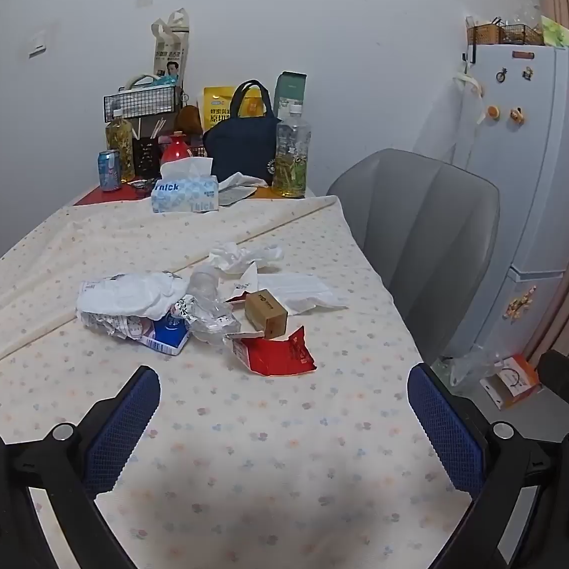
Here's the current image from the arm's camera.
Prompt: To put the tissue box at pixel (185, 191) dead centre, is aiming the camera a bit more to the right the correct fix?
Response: no

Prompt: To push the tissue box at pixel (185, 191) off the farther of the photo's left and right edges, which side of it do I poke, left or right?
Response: left

